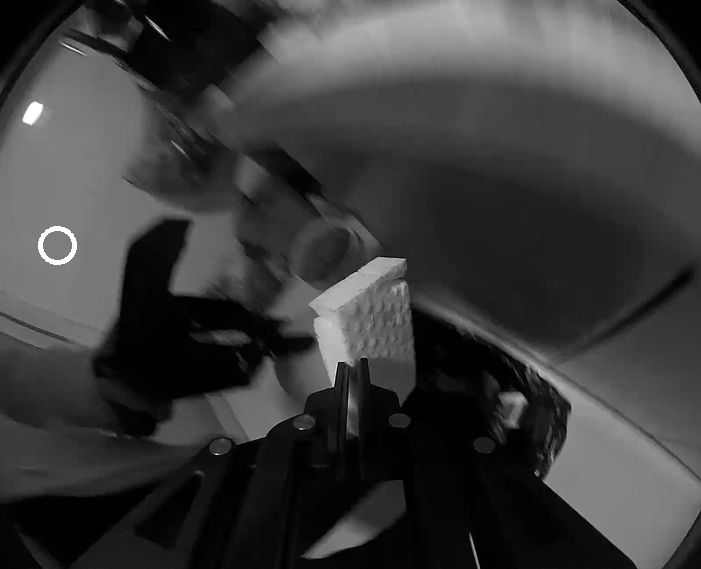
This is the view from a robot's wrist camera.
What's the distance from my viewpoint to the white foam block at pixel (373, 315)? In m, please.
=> Around 0.138m
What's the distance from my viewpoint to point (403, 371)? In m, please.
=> Around 0.177m
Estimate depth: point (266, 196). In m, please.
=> Around 1.026m
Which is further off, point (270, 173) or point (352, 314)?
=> Point (270, 173)
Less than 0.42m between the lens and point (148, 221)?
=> Nope
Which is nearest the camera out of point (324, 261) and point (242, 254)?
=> Point (324, 261)
